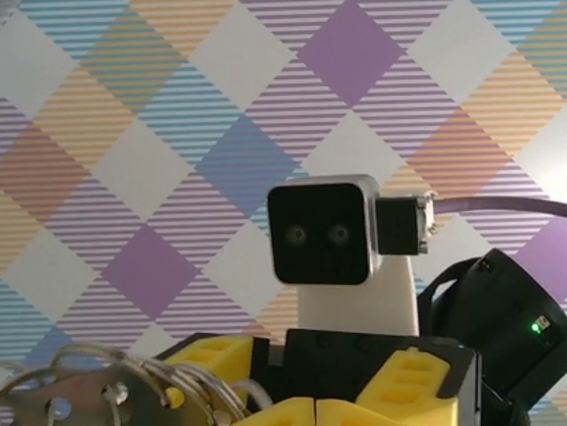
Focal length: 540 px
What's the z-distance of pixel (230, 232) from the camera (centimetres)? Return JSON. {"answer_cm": 65.1}
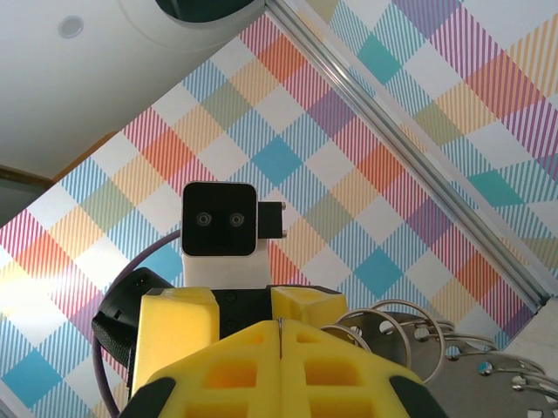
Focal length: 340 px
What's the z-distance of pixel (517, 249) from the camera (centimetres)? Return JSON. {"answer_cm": 76.3}
